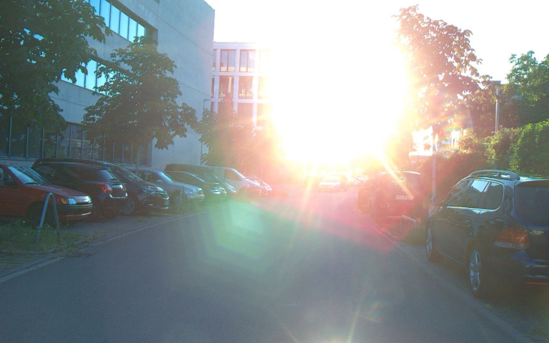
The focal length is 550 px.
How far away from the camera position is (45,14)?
10.4m

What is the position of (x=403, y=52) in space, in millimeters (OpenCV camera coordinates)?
(3019, -2638, 12633)

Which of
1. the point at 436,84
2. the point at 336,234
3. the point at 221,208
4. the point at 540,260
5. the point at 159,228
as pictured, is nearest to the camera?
the point at 540,260

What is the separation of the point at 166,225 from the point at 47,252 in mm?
5925

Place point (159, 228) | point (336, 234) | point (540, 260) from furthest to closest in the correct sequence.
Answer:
point (159, 228), point (336, 234), point (540, 260)

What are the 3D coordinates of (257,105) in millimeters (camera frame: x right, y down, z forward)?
(-2303, -8351, 72635)

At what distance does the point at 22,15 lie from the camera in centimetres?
997

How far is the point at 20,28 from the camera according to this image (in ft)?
32.0

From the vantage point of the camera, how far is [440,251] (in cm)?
880

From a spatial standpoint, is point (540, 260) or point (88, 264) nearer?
point (540, 260)

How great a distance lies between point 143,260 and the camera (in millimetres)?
9152

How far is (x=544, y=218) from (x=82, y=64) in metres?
9.00

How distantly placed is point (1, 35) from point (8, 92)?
1038mm

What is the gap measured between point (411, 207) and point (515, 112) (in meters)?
16.1

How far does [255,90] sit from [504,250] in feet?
222

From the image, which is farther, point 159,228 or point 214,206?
point 214,206

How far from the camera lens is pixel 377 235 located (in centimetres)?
1311

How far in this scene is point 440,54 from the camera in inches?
490

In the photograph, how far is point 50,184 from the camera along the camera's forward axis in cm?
1375

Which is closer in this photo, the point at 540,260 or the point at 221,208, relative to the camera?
the point at 540,260

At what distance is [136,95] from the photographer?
21.0 meters

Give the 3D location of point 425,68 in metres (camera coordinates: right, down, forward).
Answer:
(3.31, -2.15, 11.82)

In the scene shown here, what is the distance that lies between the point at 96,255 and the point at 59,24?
427cm
